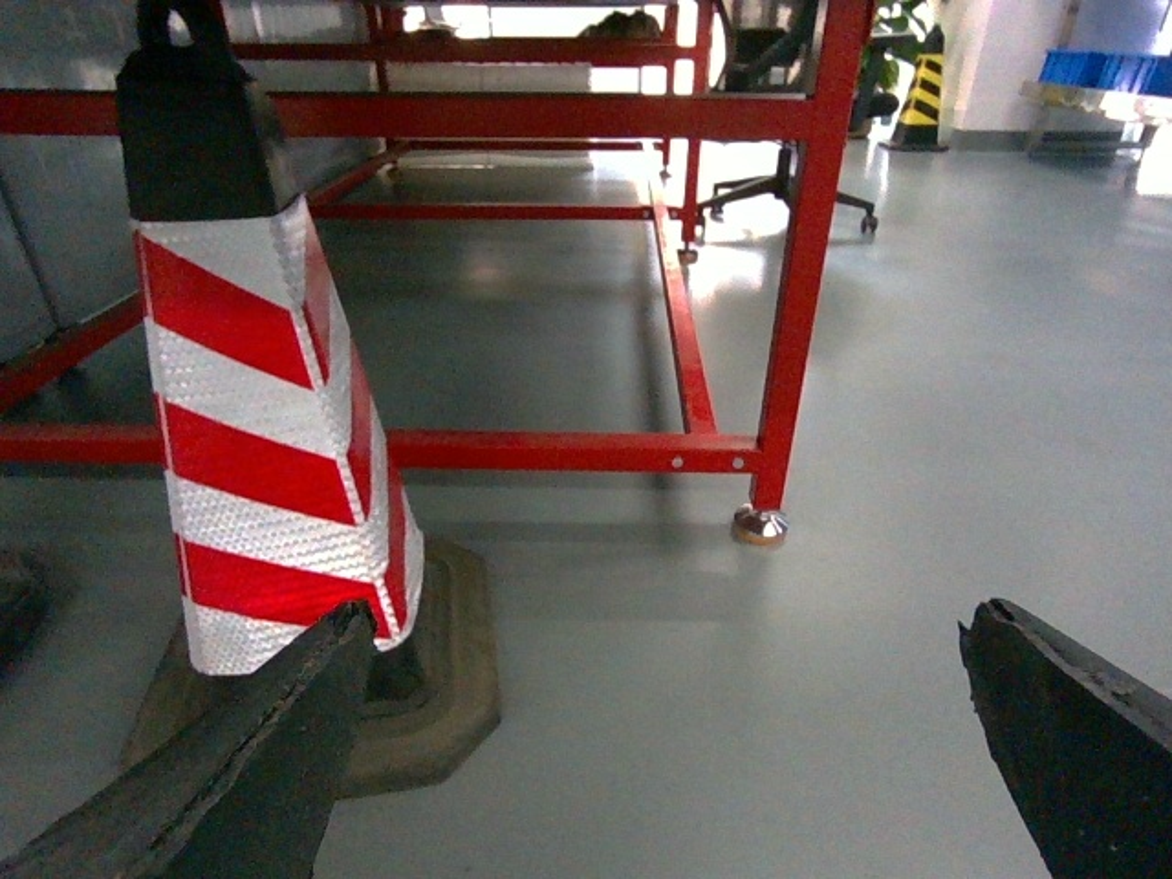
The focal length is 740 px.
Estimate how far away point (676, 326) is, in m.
1.381
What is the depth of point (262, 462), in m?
0.629
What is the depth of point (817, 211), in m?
0.819
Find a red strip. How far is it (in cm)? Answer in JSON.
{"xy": [202, 306], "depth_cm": 57.0}
